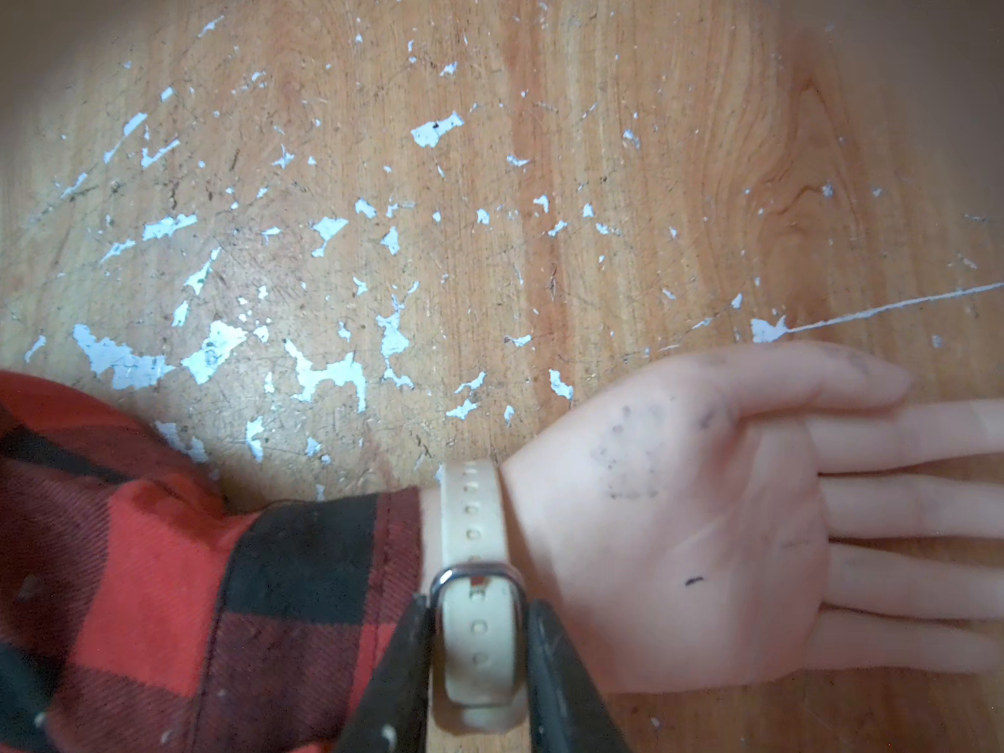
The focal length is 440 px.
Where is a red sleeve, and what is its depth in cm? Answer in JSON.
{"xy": [116, 631], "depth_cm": 8.9}
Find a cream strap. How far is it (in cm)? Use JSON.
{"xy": [476, 588], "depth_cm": 8.4}
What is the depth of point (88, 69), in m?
0.171
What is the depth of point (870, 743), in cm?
14.0
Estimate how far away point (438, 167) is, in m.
0.166
